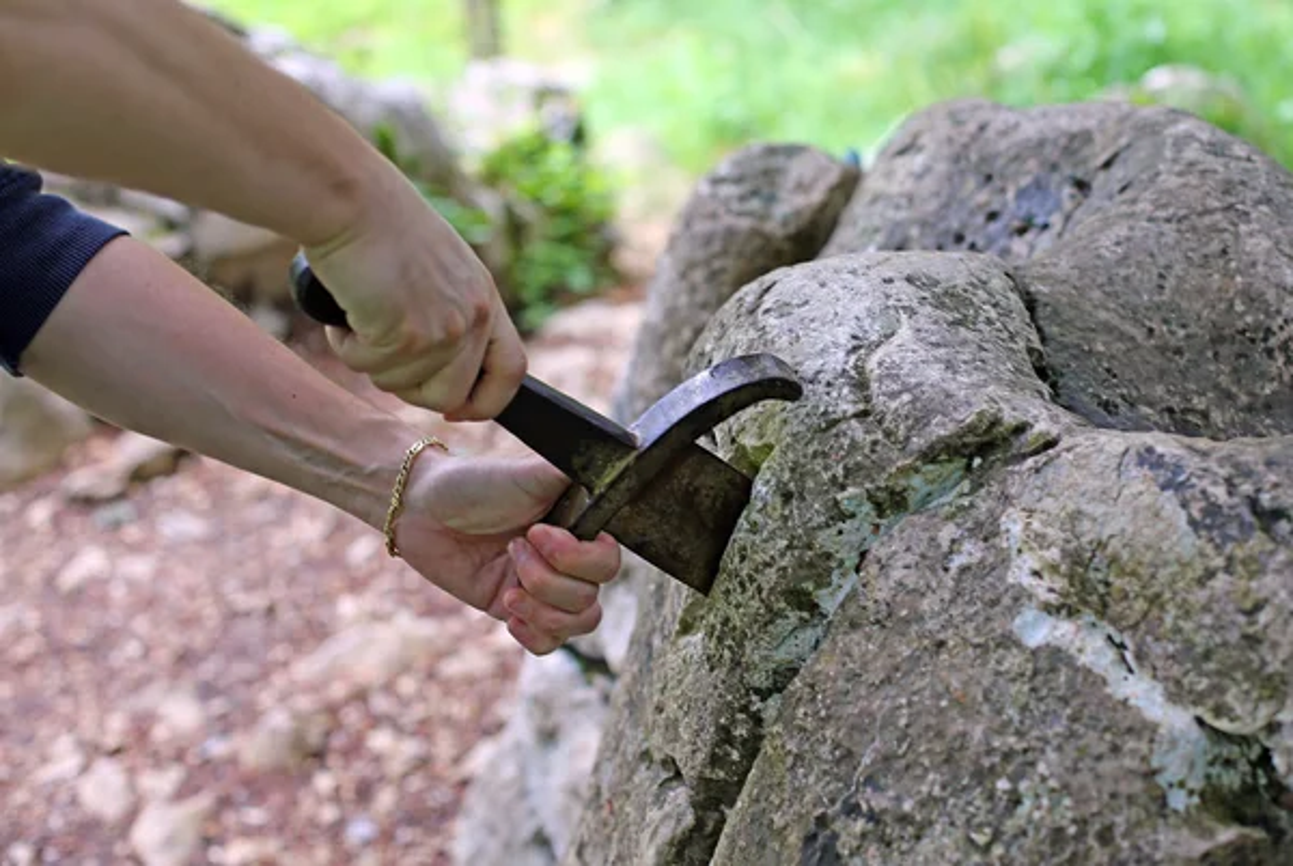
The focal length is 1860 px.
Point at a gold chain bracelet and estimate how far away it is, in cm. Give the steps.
Location: (401, 487)
Opposite edges: (386, 552), (427, 436)
Apparent size = √((427 − 386)² + (552 − 436)²) = 123 px
Actual size ≈ 7.0 cm
Distance = focal length × actual size ÷ apparent size = 1860 × 7.0 ÷ 123 = 105.9 cm
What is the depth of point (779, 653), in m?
0.92
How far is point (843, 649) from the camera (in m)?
0.88
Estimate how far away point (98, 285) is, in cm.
102.7
